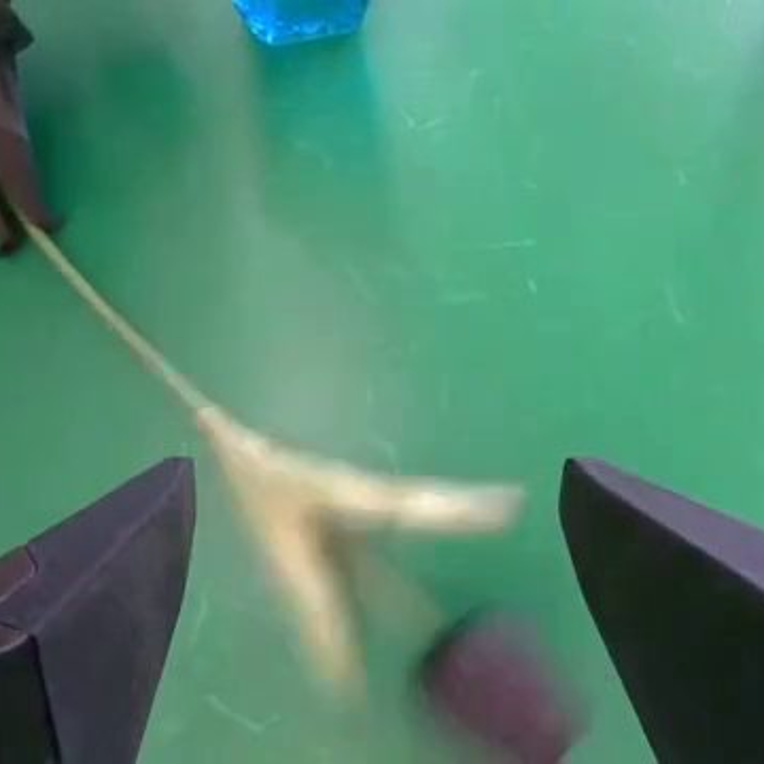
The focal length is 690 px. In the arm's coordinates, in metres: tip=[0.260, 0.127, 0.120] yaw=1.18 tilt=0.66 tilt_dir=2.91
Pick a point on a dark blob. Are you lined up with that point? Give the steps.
Dark blob: at (491, 680)
Where the gripper would land if it went straight down: (407, 541)
Offset right in the picture ≈ 0.025 m
Offset up in the picture ≈ -0.042 m
Picture right, in the arm's axes = (cos(yaw), sin(yaw)) = (cos(1.18), sin(1.18)) = (0.381, 0.925)
Picture up, in the arm's axes = (-sin(yaw), cos(yaw)) = (-0.925, 0.381)
Move = offset right × picture right + offset up × picture up = 0.025 × (0.381, 0.925) + (-0.042) × (-0.925, 0.381) = (0.048, 0.007) m
Goal = tip + move = (0.260, 0.127) + (0.048, 0.007) = (0.308, 0.134) m
Distance to move = √(0.048² + 0.007²) = 0.049 m
Lined up (within 0.02 m)? 0.049 ≥ 0.02, so no
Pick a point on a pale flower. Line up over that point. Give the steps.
Pale flower: at (334, 510)
Where the gripper would land if it went straight down: (407, 541)
Offset right in the picture ≈ -0.024 m
Offset up in the picture ≈ 0.011 m
Picture right, in the arm's axes = (cos(yaw), sin(yaw)) = (cos(1.18), sin(1.18)) = (0.381, 0.925)
Picture up, in the arm's axes = (-sin(yaw), cos(yaw)) = (-0.925, 0.381)
Move = offset right × picture right + offset up × picture up = -0.024 × (0.381, 0.925) + 0.011 × (-0.925, 0.381) = (-0.019, -0.018) m
Goal = tip + move = (0.260, 0.127) + (-0.019, -0.018) = (0.241, 0.109) m
Distance to move = √((-0.019)² + (-0.018)²) = 0.026 m
Lined up already (within 0.02 m)? 0.026 ≥ 0.02, so no
